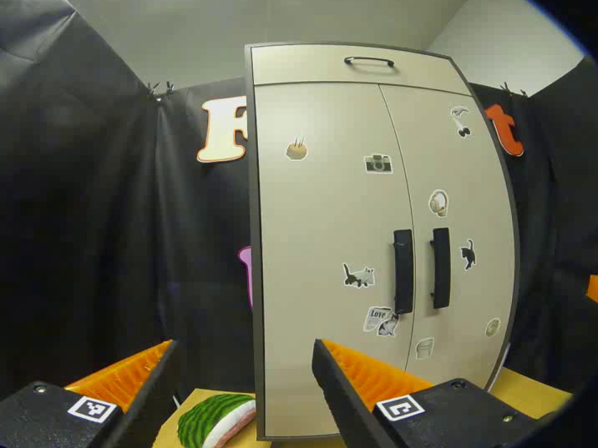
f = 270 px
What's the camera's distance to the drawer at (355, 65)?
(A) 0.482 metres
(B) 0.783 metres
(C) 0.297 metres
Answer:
A
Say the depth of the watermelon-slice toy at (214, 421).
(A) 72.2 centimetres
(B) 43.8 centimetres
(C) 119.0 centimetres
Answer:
B
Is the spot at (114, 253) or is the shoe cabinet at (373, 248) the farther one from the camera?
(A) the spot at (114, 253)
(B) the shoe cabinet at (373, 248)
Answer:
A
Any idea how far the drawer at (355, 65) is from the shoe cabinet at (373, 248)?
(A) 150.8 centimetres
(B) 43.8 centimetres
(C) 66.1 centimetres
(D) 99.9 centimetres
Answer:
B
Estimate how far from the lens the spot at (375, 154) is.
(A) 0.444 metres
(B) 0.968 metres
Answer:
A
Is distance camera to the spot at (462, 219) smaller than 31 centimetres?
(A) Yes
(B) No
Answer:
B
